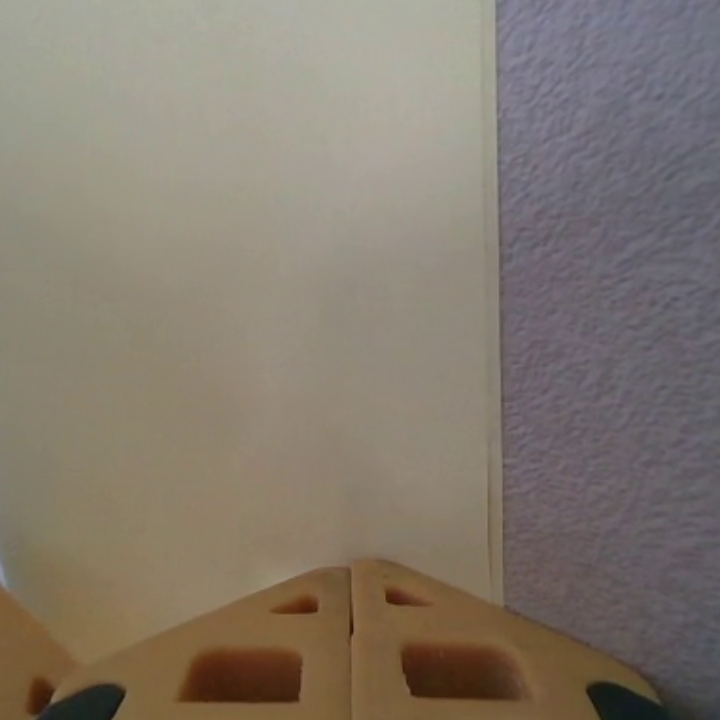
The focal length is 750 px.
**If the end effector travels 30mm straight along where it's pointed, does it stop short of the paper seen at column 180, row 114?**
no

**Does the paper lie on the left-hand or right-hand side of the gripper?**
left

